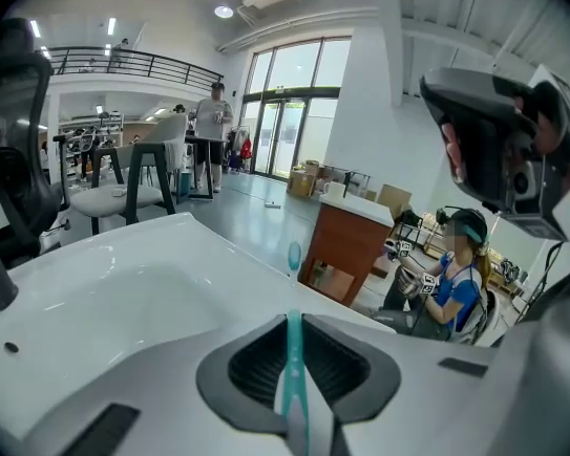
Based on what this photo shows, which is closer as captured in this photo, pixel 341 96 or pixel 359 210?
pixel 359 210

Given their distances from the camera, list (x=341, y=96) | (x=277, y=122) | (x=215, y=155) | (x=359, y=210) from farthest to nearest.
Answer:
(x=277, y=122)
(x=341, y=96)
(x=215, y=155)
(x=359, y=210)

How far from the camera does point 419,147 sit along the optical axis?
2.347 metres

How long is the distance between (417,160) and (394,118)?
97.3 centimetres

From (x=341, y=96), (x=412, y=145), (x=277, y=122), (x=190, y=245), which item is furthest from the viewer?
(x=277, y=122)

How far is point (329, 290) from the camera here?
108.5 cm

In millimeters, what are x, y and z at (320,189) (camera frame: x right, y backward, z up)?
(759, -3319, 843)

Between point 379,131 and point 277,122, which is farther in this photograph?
point 277,122

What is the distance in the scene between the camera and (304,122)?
3743mm

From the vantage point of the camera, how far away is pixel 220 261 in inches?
8.56

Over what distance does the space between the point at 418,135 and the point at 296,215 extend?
2.978 metres

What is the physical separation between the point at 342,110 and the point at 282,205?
8.960ft

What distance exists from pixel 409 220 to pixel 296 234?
246.8 cm

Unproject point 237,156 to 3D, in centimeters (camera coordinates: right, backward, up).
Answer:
(-147.2, -466.8, 222.2)

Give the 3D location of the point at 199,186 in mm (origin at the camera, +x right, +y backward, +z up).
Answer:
(-1304, -2274, 654)

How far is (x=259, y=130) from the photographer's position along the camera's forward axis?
4.548m

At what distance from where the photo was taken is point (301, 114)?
12.131 ft

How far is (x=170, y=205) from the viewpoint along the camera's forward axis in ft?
1.911

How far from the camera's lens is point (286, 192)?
3.272 metres

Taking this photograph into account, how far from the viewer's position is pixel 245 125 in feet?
15.737

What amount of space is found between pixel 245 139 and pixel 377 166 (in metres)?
3.771

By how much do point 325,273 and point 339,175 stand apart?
2618mm

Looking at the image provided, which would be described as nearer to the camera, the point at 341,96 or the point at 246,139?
the point at 341,96
